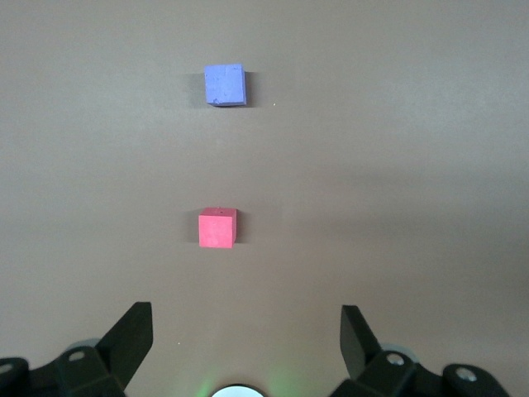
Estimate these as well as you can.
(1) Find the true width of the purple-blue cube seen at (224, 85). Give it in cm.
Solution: Maybe 6.7 cm.
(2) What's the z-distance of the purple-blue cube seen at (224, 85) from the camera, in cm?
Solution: I'd say 51.6 cm.
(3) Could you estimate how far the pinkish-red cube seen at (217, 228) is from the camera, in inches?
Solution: That's 22.3 in.
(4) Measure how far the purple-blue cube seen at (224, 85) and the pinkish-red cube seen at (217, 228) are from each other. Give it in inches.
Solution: Around 9.5 in.
